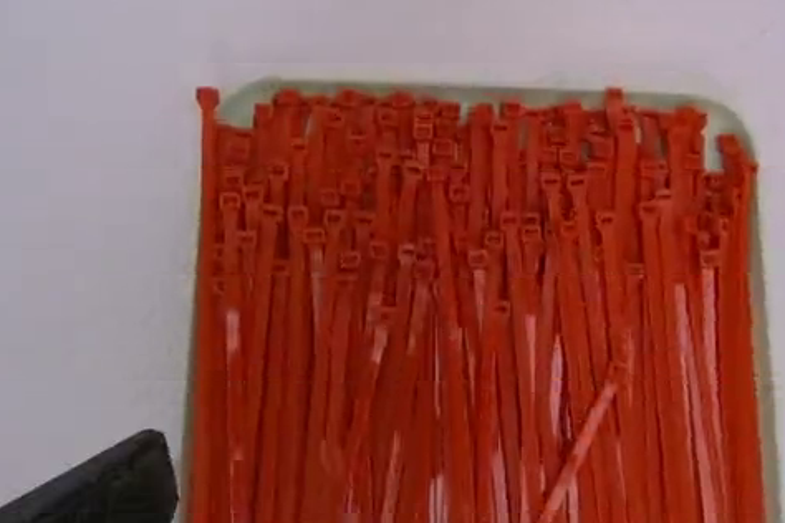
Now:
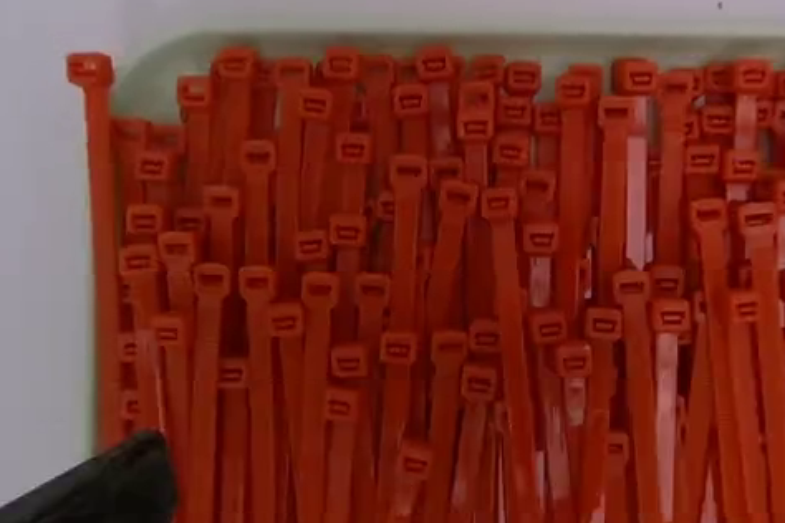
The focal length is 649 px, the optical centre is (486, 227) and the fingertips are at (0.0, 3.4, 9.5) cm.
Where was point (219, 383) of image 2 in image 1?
[272, 271]
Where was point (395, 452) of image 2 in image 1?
[375, 310]
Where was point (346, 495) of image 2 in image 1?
[346, 337]
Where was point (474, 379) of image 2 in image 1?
[421, 269]
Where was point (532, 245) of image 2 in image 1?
[454, 197]
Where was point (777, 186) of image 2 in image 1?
[588, 167]
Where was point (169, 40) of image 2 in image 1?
[250, 81]
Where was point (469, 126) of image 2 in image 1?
[419, 132]
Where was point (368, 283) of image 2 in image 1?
[362, 217]
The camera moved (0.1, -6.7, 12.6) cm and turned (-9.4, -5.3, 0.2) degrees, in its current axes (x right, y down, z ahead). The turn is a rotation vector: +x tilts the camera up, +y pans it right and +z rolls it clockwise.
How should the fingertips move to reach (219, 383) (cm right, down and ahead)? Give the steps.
Same point in image 1: (272, 271)
Lens distortion: small
Without the rotation = (272, 271) rotated by (9.4, 5.3, -0.2) degrees = (336, 165)
Parallax in y = 165 - 383 = -218 px
Pixels from centre = 165 - 227 = -62 px
Depth = (focal length * move down - pixels from centre * move ahead) / parallax = (649 * (-6.7) - (-62) * 12.6) / (-218) = (-4348.3 - (-781.2)) / (-218) = -3567.1 / (-218) = 16.4 cm
Right of the camera = (x - centre x) * depth / focal length = (219 - 486) * 16.4 / 649 = -6.7 cm
Down from the camera = (y - centre y) * depth / focal length = (383 - 227) * 16.4 / 649 = 3.9 cm
From the fingertips = (right, down, depth) - fingertips = (-6.7, 3.9, 16.4) - (0.0, 3.4, 9.5) = (-6.7, 0.5, 6.9) cm
Between the fingers? no
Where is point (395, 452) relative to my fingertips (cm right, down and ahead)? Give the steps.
Same point in image 1: (375, 310)
Lens distortion: small
Without the rotation = (375, 310) rotated by (9.4, 5.3, -0.2) degrees = (437, 203)
Parallax in y = 203 - 452 = -249 px
Pixels from centre = 203 - 227 = -24 px
Depth = (focal length * move down - pixels from centre * move ahead) / parallax = (649 * (-6.7) - (-24) * 12.6) / (-249) = (-4348.3 - (-302.4)) / (-249) = -4045.9 / (-249) = 16.2 cm
Right of the camera = (x - centre x) * depth / focal length = (395 - 486) * 16.2 / 649 = -2.3 cm
Down from the camera = (y - centre y) * depth / focal length = (452 - 227) * 16.2 / 649 = 5.6 cm
From the fingertips = (right, down, depth) - fingertips = (-2.3, 5.6, 16.2) - (0.0, 3.4, 9.5) = (-2.3, 2.2, 6.7) cm
Between the fingers? no
